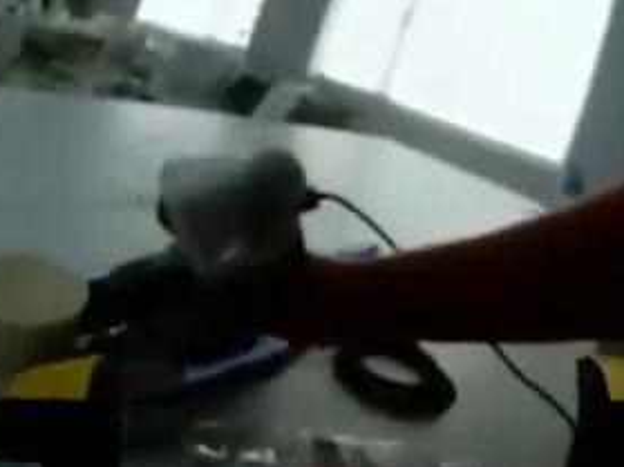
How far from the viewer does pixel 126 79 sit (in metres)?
2.66

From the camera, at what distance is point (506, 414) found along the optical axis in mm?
395

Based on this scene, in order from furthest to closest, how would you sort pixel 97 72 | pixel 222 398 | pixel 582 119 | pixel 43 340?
pixel 97 72 > pixel 582 119 > pixel 222 398 > pixel 43 340

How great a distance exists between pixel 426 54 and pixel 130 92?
1.79 meters

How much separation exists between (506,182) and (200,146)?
1932 millimetres

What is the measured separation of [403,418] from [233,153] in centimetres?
78.9

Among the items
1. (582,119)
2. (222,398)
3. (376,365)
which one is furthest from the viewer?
(582,119)

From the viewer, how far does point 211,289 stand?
0.24 metres

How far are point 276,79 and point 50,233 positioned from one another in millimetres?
3024

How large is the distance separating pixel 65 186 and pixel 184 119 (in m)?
0.69

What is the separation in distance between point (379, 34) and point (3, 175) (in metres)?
2.71

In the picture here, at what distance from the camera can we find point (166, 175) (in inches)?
9.76

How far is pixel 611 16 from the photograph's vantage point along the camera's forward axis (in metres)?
1.92

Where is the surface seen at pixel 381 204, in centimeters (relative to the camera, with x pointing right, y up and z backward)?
(14.9, 6.2, -101.6)

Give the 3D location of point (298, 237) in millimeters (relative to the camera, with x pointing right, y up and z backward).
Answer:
(-7, -2, -253)

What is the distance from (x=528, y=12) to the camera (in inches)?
87.18

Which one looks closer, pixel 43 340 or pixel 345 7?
pixel 43 340

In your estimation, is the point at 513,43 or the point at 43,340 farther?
the point at 513,43

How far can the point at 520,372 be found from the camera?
1.572 feet

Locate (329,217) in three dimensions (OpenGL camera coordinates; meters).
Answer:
(0.030, 0.027, -0.809)

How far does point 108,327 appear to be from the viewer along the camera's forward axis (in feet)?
0.95

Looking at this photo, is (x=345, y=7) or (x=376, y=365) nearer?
(x=376, y=365)

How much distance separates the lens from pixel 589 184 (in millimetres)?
2136
